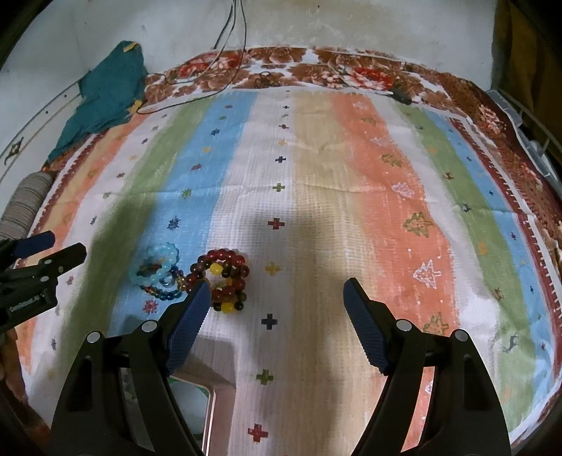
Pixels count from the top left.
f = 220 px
Prompt: How far is the spot at <415, 294> from where the picture was taken? Give it in centimetres.
Response: 20.3

Prompt: I'd like the distance from the camera to the spot at <357, 355>. Give it in centimetres.
Response: 17.2

Prompt: camera-to-spot at <313, 122> minus camera-to-spot at <252, 301>? Give it in centimetres.
Response: 18.9

Prompt: Range to the spot at <201, 371>? Give it in centimetres.
Response: 16.9

